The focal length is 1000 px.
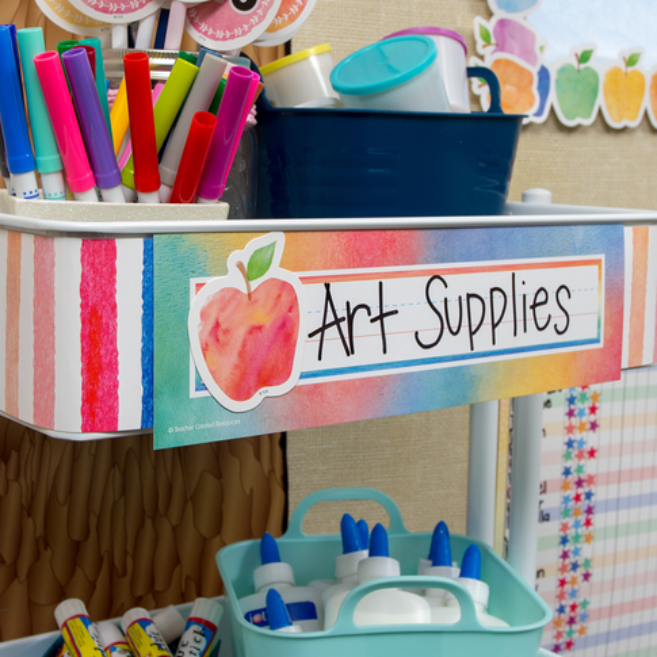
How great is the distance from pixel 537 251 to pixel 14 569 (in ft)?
2.03

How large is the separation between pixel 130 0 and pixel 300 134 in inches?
6.0

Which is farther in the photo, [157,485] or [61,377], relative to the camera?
[157,485]

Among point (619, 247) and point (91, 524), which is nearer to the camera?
point (619, 247)

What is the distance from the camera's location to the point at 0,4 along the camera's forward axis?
0.90 meters

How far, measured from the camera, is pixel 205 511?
3.45 feet

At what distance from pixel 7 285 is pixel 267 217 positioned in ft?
0.75

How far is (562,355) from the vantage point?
2.34ft

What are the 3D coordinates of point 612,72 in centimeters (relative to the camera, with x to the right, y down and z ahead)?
(32, -29, 112)

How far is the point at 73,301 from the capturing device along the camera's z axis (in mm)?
514

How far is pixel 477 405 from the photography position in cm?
108

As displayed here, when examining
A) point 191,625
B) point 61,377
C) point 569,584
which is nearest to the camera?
point 61,377

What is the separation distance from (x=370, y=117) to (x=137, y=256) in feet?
0.74

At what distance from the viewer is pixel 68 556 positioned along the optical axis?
1004 millimetres

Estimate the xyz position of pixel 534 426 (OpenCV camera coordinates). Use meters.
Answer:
(0.20, 0.09, 0.97)

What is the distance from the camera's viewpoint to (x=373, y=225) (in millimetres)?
597

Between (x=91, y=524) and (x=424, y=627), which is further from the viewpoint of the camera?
(x=91, y=524)

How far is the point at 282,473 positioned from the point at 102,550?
0.66 feet

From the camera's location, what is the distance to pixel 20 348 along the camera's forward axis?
543mm

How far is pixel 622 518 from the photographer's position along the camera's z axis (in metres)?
1.24

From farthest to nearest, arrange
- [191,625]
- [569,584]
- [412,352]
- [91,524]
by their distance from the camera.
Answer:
1. [569,584]
2. [91,524]
3. [191,625]
4. [412,352]

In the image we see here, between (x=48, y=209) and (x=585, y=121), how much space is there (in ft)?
2.41

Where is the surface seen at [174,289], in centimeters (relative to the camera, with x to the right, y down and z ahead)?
(-8, -2, 54)
